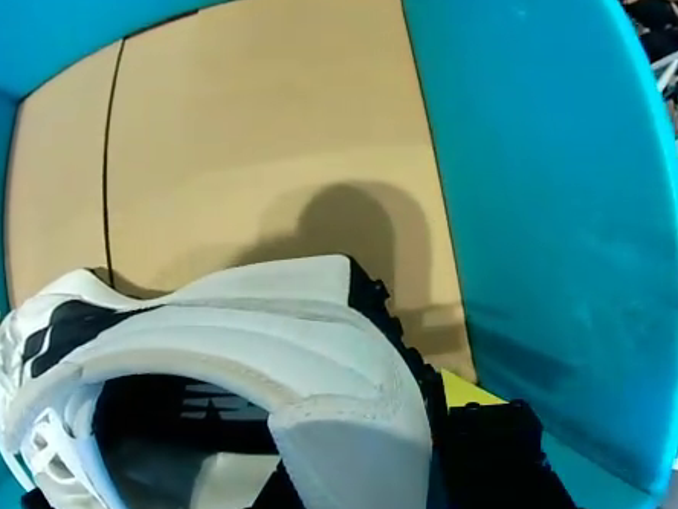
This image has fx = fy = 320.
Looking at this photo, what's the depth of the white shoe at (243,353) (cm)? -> 7.3 cm from the camera.
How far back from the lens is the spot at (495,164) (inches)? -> 4.6 in, roughly.
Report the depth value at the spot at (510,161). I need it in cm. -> The spot at (510,161) sits about 10.5 cm away.
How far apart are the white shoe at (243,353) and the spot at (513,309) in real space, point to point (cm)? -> Around 10.8 cm.
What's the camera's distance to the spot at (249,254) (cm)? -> Somewhere near 16.8 cm.
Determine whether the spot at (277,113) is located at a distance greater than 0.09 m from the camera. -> Yes.
